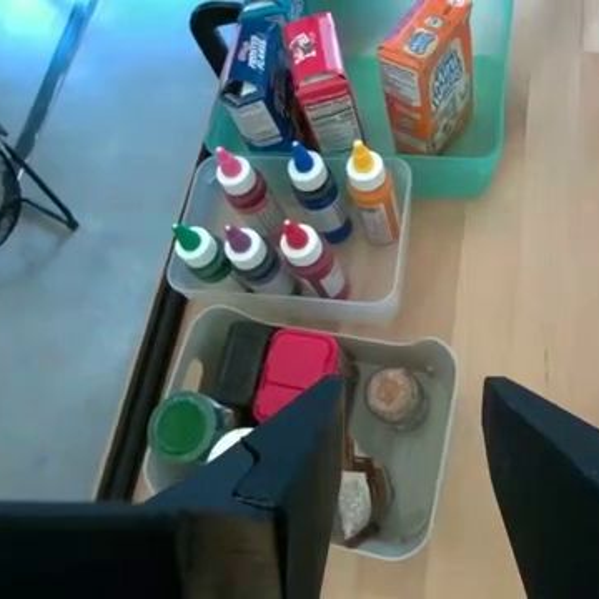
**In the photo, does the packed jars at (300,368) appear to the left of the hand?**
Yep.

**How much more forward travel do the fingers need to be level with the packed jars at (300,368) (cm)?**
22.7 cm.

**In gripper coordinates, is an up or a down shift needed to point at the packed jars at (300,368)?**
Down.

